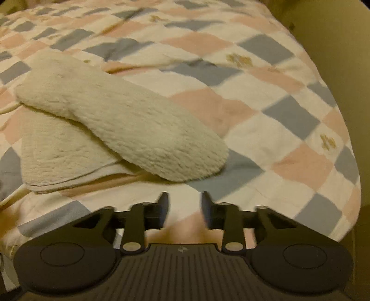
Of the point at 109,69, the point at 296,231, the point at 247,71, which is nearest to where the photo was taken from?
the point at 296,231

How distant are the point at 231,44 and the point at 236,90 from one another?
0.212 metres

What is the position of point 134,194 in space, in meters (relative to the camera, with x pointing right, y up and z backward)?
(-0.077, -0.055, -0.259)

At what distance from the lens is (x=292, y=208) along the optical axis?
272mm

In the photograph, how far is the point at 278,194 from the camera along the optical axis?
0.293 metres

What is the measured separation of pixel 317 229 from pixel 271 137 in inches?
9.16

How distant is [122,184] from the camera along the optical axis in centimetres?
26.2

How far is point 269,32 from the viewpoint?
0.468 metres

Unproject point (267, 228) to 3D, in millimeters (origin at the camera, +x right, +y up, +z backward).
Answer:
(37, -31, -67)

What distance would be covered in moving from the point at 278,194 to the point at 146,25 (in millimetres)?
666

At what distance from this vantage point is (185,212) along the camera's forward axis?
0.861ft

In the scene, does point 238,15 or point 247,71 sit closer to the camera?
point 247,71

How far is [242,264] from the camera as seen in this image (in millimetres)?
49

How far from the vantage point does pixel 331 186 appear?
309 mm

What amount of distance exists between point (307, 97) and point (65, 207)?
0.685m

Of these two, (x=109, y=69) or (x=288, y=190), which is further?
(x=109, y=69)

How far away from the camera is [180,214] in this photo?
0.853 feet

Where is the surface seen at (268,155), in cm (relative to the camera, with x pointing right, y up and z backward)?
(18.0, 0.7, -34.3)

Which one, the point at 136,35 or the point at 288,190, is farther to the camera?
the point at 136,35

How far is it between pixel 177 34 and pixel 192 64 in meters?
0.158

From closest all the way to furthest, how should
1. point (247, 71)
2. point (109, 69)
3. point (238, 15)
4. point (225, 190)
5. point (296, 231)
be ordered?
point (296, 231), point (225, 190), point (109, 69), point (247, 71), point (238, 15)

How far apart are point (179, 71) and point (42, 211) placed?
0.426 meters

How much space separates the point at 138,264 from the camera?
1.93 inches
